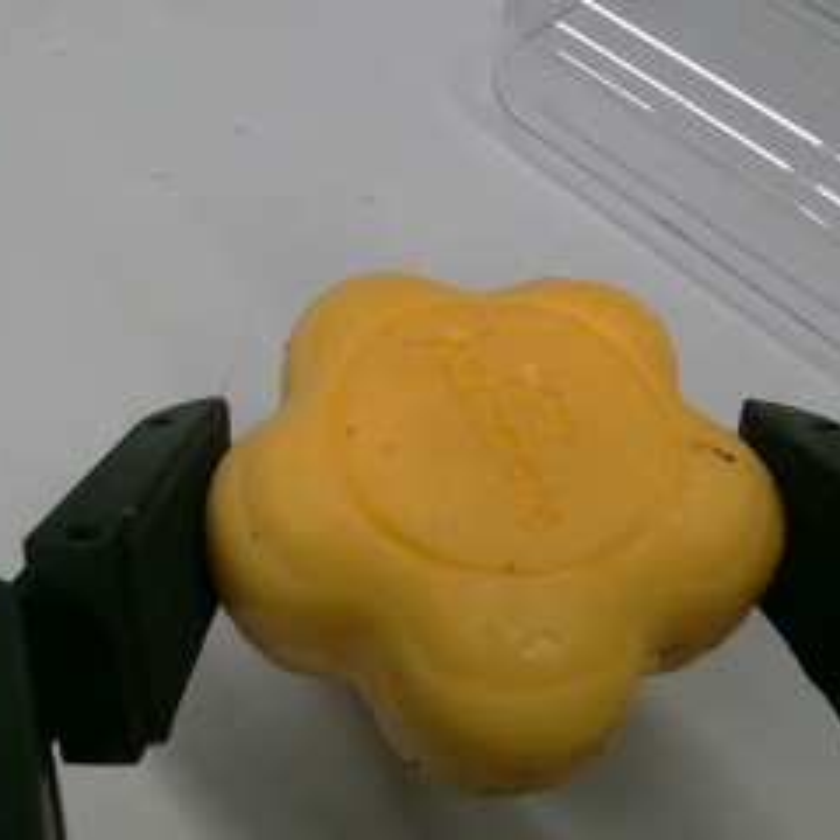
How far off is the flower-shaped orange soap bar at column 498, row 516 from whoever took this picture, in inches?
2.7
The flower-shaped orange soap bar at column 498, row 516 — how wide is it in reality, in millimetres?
54
